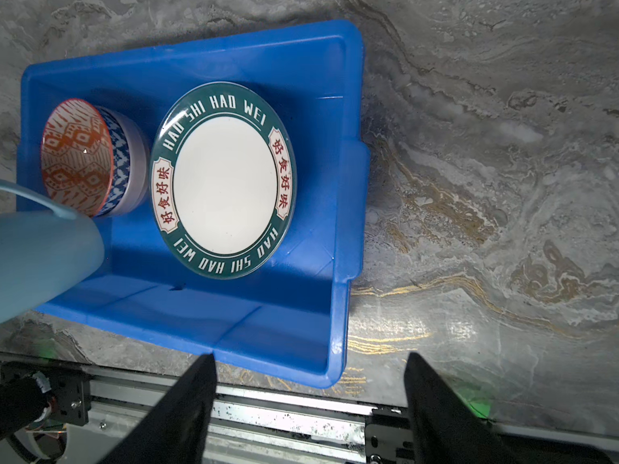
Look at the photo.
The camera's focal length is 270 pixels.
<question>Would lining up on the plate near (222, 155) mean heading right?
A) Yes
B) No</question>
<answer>B</answer>
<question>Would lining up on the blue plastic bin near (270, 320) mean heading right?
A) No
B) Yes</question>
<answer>A</answer>
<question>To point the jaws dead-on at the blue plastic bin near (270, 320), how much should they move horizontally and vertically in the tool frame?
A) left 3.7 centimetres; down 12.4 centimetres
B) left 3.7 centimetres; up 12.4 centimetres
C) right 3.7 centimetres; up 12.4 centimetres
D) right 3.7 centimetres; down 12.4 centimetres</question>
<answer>A</answer>
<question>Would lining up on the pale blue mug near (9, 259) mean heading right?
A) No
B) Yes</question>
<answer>A</answer>
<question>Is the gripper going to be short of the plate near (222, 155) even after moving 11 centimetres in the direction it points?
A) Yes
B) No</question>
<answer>A</answer>
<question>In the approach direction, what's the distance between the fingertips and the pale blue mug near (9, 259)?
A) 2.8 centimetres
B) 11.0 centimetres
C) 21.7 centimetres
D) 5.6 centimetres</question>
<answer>B</answer>
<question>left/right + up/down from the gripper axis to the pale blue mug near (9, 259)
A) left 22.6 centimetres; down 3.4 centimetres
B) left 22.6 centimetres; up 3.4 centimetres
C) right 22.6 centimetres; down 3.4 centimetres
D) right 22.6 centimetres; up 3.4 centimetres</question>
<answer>A</answer>
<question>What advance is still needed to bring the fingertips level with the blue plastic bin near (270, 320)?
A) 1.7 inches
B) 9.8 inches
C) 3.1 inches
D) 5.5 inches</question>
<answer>D</answer>
